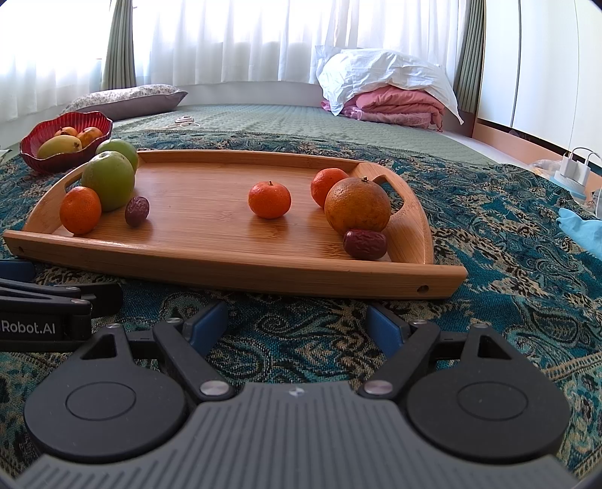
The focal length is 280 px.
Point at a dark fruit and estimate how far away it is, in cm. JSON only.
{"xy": [360, 243], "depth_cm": 18.9}
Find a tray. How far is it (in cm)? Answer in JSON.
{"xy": [201, 236], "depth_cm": 20.7}
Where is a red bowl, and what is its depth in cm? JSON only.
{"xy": [61, 162], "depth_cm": 35.5}
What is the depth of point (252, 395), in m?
0.052
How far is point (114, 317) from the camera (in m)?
0.125
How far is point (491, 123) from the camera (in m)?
1.204
